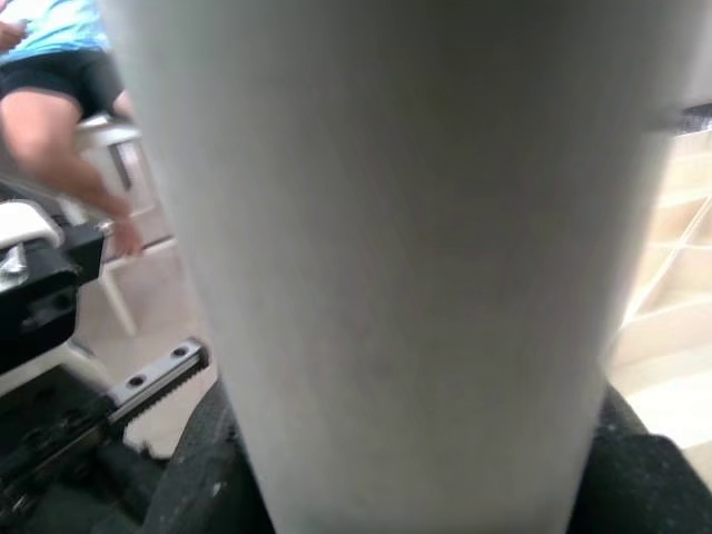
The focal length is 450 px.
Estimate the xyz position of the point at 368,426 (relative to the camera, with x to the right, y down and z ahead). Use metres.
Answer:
(0.001, 0.019, 0.054)

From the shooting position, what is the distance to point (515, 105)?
0.123ft

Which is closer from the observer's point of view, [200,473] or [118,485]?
[200,473]

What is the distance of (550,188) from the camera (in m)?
0.04

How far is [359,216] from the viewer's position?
0.04 m

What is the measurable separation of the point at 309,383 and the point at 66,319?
12.4 cm

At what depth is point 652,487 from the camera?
5.8 cm

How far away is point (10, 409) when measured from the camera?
0.467 feet

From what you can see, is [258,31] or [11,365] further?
[11,365]

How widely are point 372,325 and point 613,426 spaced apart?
42 millimetres

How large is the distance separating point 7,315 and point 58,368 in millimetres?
36

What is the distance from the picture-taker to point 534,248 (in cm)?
4.3

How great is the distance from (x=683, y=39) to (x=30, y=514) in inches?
6.66

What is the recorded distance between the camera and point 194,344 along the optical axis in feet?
0.56

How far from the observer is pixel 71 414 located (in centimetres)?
14.1

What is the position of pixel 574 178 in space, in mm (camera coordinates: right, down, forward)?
(20, -8, 41)

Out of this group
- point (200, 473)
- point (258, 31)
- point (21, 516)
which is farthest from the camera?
point (21, 516)

